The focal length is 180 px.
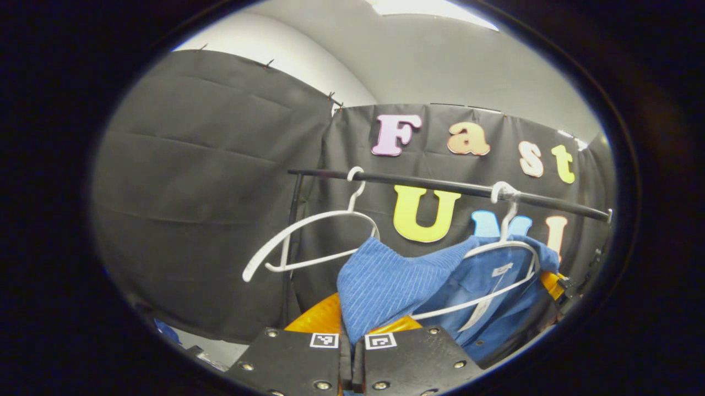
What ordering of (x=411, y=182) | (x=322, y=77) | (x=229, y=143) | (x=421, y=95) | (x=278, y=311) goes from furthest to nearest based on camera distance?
1. (x=421, y=95)
2. (x=322, y=77)
3. (x=278, y=311)
4. (x=229, y=143)
5. (x=411, y=182)

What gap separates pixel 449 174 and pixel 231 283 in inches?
50.61

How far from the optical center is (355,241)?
2.800 feet

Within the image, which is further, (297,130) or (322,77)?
(322,77)

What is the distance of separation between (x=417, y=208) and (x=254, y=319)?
46.50 inches

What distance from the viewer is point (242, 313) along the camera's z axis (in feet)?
2.125

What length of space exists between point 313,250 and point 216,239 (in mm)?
523

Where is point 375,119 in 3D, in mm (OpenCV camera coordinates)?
(143, -590, 993)

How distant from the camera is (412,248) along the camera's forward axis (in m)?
0.778

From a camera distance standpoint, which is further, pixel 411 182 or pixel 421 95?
pixel 421 95

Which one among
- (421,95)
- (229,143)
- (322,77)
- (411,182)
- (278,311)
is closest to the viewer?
(411,182)

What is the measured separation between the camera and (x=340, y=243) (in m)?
0.879

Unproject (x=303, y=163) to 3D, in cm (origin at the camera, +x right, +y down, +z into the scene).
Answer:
(-29.6, -25.9, 99.9)

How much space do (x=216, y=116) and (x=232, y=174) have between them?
360 millimetres

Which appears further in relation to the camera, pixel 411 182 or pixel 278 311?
pixel 278 311

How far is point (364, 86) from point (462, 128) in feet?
7.081

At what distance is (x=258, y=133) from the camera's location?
30.10 inches

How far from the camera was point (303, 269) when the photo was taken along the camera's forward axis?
91.4 centimetres

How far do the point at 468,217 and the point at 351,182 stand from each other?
0.639 meters

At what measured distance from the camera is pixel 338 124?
3.532 ft

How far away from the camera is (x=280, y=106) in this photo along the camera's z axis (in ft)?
2.767

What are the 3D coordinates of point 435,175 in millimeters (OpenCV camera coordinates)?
(421, -147, 810)

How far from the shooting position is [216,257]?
610 mm
